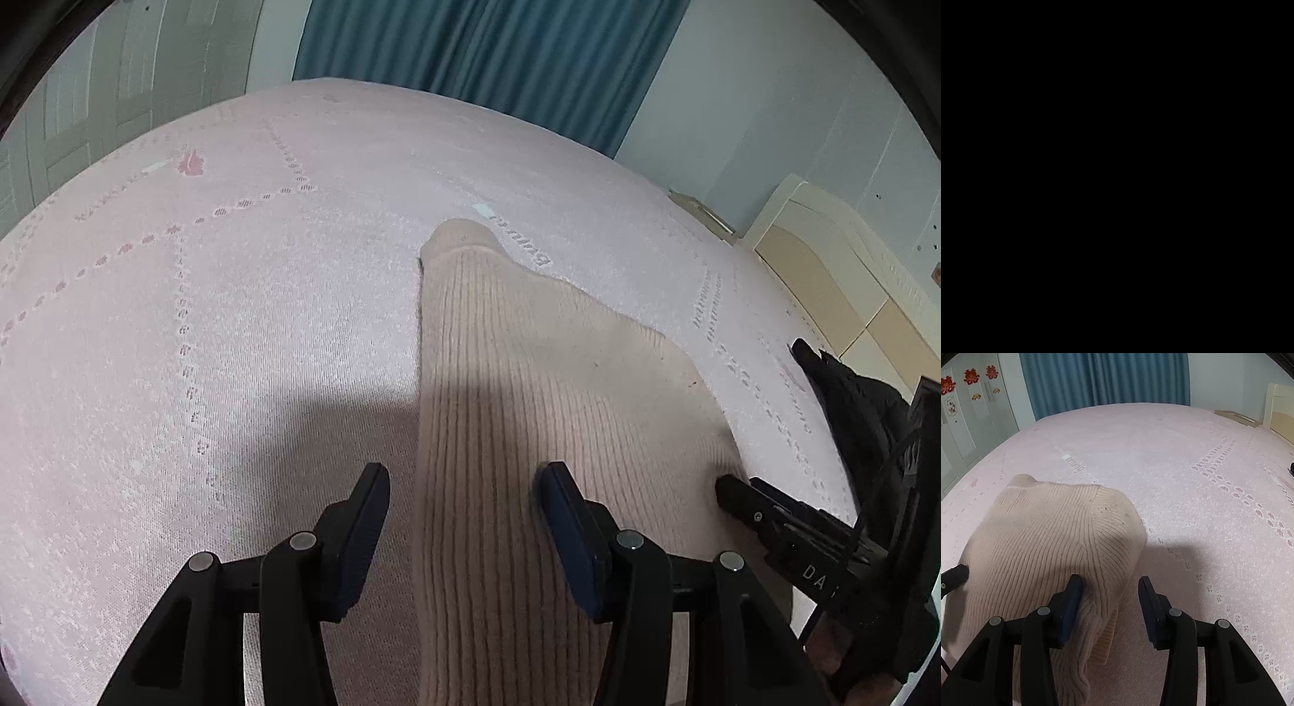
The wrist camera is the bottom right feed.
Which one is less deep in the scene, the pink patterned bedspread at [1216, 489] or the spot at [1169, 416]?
It's the pink patterned bedspread at [1216, 489].

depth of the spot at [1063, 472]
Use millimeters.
Roughly 321 mm.

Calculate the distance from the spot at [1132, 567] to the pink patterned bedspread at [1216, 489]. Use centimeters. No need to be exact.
About 22 cm.

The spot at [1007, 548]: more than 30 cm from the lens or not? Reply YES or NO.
NO.

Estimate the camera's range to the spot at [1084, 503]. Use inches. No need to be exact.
7 in, roughly.

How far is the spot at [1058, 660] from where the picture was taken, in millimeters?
The spot at [1058, 660] sits about 80 mm away.

